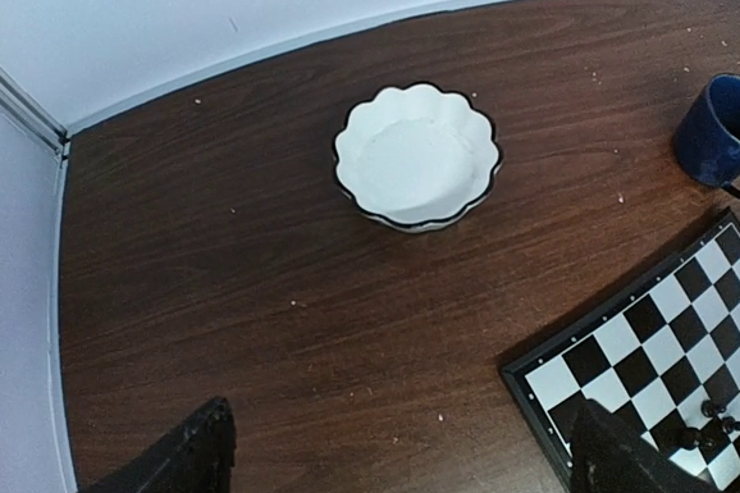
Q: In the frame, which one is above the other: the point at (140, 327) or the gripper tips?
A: The point at (140, 327).
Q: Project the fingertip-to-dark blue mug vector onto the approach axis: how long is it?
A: About 262 mm.
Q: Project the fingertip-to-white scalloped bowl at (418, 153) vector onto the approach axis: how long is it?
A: About 316 mm.
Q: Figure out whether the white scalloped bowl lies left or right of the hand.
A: Right.
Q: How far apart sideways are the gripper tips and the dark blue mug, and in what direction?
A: Right: 285 mm.
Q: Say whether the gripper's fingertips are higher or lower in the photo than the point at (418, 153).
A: Lower.
